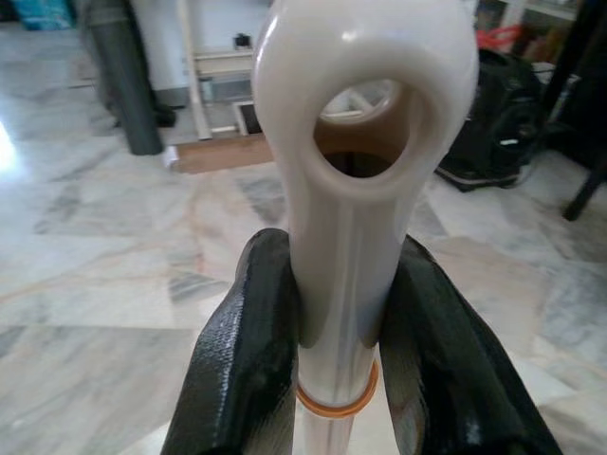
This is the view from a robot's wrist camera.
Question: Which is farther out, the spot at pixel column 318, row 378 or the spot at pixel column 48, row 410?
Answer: spot at pixel column 48, row 410

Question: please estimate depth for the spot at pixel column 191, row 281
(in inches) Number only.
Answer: 39.5

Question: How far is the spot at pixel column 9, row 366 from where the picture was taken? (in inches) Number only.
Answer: 32.7

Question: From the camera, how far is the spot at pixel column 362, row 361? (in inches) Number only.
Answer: 3.5

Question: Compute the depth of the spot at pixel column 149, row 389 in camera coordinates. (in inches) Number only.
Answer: 31.6

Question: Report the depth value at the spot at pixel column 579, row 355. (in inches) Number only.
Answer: 35.2

